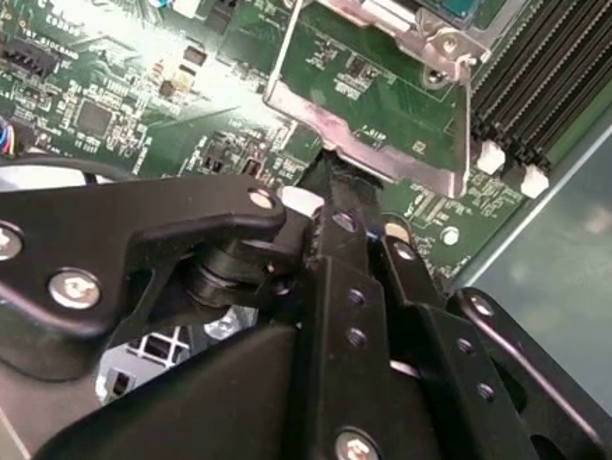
> I'm trying to tell which is farther from the camera, the spot at pixel (x=196, y=431) or the spot at pixel (x=256, y=97).
The farther one is the spot at pixel (x=256, y=97).
> Where along the depth axis is the spot at pixel (x=488, y=456), counting from the camera in millimetres?
Roughly 72 millimetres.
> Which sits further from the lens, the spot at pixel (x=320, y=406) or the spot at pixel (x=4, y=171)?
The farther one is the spot at pixel (x=4, y=171).
> distance from camera to the spot at pixel (x=271, y=125) in millimetres?
Approximately 204 millimetres.
> What's the distance from my viewpoint to the spot at pixel (x=436, y=34) in millimetres?
Around 180 millimetres.
> Length of the straight line joining the spot at pixel (x=320, y=406) and the spot at pixel (x=196, y=431) in millimetres?
Looks like 15 millimetres.
